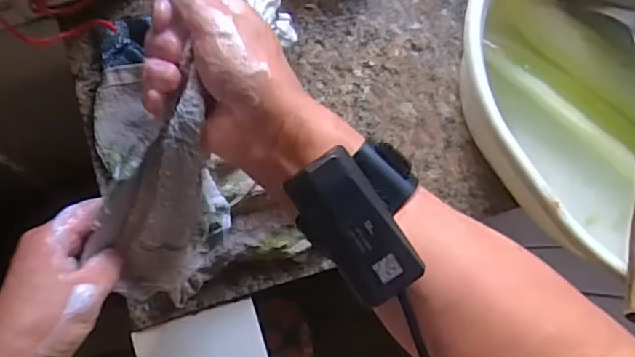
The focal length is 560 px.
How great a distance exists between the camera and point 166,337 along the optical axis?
0.46 meters

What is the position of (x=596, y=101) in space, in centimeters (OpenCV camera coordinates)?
(23.1, -6.5, 50.6)

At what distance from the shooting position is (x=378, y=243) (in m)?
0.25

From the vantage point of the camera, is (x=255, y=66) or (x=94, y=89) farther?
(x=94, y=89)

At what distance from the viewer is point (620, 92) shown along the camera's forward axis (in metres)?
0.50

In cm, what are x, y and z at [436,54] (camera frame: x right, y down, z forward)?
(10.7, -11.4, 53.3)

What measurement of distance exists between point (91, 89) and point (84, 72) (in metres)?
0.02

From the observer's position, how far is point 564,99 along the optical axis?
1.656ft

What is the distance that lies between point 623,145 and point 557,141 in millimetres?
52

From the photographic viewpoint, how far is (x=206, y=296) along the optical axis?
1.527ft

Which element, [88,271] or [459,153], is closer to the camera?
[88,271]

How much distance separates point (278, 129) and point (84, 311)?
15.1cm

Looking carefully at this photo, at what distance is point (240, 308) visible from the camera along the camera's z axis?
18.73 inches

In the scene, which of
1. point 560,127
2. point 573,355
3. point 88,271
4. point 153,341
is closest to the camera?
point 573,355

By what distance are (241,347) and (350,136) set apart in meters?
0.26

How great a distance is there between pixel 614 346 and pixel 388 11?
1.178 ft

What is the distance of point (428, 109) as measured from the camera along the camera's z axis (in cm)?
52.4

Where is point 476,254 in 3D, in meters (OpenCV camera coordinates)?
(0.076, 0.037, 0.284)

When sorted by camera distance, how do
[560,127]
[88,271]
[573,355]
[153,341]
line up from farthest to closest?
[560,127] → [153,341] → [88,271] → [573,355]

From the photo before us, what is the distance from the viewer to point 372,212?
24.2 cm

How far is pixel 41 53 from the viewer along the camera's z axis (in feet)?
2.22

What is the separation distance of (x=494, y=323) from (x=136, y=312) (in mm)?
304
